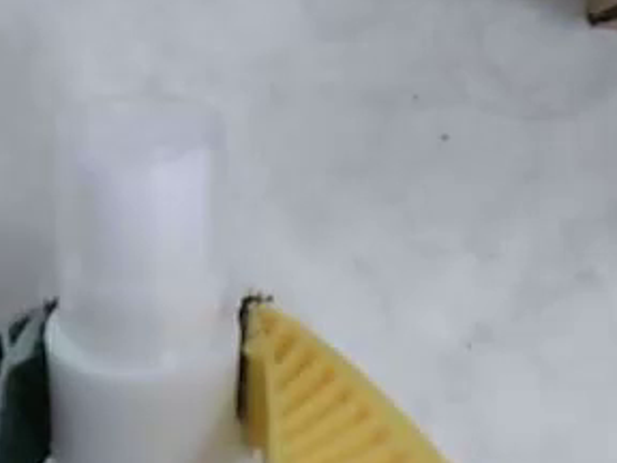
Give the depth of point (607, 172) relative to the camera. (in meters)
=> 0.152 metres
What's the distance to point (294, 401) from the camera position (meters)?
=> 0.112 metres
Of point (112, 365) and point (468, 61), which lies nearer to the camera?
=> point (112, 365)
